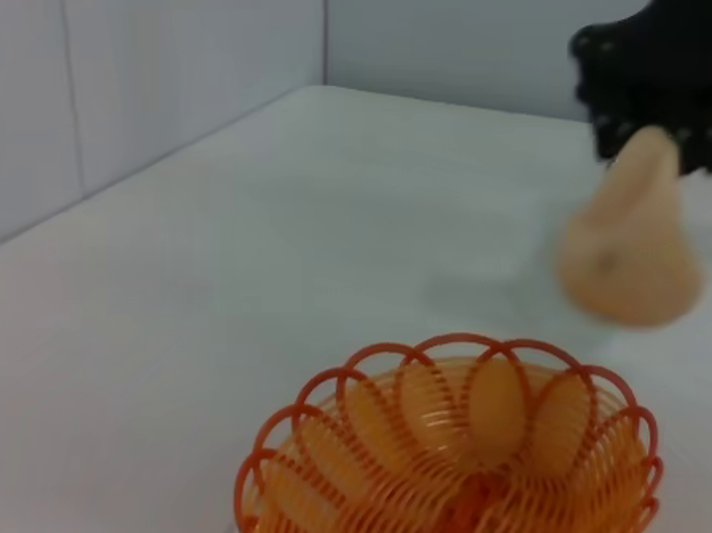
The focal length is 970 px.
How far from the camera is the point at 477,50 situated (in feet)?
3.00

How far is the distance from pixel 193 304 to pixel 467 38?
19.04 inches

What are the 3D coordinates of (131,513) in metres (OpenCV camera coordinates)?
(-0.086, 0.095, 0.378)

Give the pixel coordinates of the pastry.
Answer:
(636, 245)

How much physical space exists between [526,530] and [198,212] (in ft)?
1.17

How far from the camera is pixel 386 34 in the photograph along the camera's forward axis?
93.9 cm

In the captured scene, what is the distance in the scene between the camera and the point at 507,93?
91.9 cm

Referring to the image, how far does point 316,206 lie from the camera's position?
0.67 m

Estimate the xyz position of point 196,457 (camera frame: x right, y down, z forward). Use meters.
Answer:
(-0.067, 0.081, 0.411)

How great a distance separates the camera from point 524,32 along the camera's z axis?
891 millimetres

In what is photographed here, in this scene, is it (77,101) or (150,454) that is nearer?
(150,454)

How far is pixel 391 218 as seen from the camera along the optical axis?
2.174ft

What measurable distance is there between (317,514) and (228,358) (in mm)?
136

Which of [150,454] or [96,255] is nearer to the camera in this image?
[150,454]

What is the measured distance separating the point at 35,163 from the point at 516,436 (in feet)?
1.17

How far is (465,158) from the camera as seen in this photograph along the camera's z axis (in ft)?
2.59

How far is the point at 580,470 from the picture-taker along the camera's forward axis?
0.40 meters
